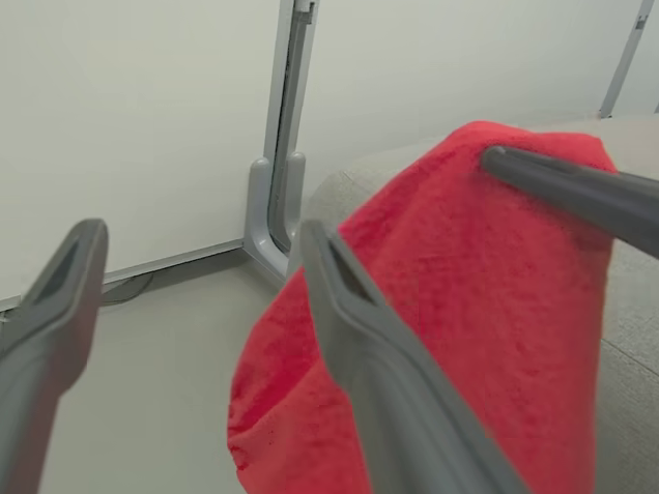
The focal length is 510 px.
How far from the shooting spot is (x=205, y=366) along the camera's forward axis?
0.78 meters

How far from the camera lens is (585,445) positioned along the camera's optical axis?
0.18 meters

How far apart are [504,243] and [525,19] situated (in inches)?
45.06

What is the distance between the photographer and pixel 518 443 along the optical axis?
182 mm

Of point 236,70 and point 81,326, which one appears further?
point 236,70

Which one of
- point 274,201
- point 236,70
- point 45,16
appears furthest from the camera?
point 274,201

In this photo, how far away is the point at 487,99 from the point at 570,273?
1.14 m

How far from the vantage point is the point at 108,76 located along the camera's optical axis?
638mm

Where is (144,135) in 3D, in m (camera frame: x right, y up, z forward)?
(-0.276, 0.168, 0.720)

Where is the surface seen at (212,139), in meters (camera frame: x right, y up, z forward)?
(-0.188, 0.176, 0.805)

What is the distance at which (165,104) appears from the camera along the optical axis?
0.72 metres

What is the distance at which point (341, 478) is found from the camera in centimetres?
20.2

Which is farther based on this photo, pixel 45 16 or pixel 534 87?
pixel 534 87

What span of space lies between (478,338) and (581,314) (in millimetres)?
32

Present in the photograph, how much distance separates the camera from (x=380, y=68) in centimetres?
97.0

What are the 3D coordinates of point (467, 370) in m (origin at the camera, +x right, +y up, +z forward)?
(0.046, -0.042, 0.191)

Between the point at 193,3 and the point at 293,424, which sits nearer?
the point at 293,424

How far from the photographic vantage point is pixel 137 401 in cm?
70.0

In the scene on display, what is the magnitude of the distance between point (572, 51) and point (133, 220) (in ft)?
3.77

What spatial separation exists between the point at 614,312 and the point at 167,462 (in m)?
0.51

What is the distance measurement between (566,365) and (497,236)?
4.5 cm

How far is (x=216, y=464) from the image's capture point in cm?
64.8

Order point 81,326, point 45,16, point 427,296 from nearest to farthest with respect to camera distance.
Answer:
point 81,326 < point 427,296 < point 45,16
